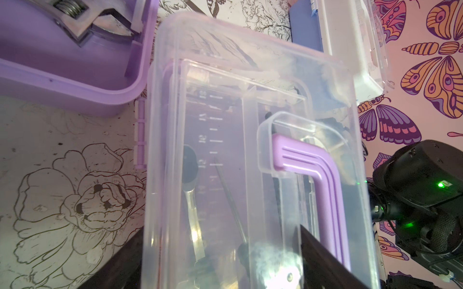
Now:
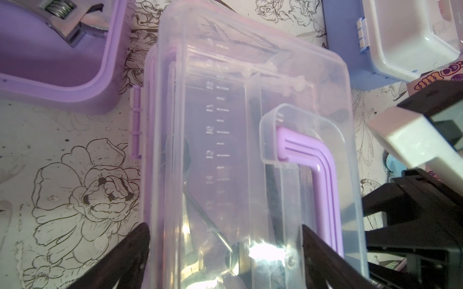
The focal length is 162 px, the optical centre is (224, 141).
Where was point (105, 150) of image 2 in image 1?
[103, 155]
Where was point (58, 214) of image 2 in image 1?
[46, 226]
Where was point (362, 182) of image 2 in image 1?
hidden
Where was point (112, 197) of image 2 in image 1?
[109, 205]
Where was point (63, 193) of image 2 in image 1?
[53, 202]
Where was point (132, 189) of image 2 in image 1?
[129, 196]
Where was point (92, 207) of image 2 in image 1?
[86, 217]
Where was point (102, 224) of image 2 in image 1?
[96, 235]
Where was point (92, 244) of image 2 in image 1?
[85, 257]
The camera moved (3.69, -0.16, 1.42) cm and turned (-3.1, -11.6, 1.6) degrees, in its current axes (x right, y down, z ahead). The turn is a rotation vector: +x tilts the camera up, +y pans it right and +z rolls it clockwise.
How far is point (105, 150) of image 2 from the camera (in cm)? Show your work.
In image 1: (103, 155)
Lens distortion: small
With the camera's turn undone = (103, 155) rotated by (3.1, 11.6, -1.6) degrees = (148, 148)
Shift in x = 148 - 105 = 43 px
Pixels from centre = 148 - 224 = -76 px
Depth = (focal length × move right - pixels from centre × move ahead) / shift = (162 × 3.69 - (-76) × 1.42) / 43 = (597.78 - (-107.92)) / 43 = 705.7 / 43 = 16.4 cm
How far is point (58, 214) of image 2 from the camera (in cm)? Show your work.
In image 1: (46, 226)
Lens distortion: small, but non-square pixels can throw off triangulation
Depth by eye ≈ 14.5 cm
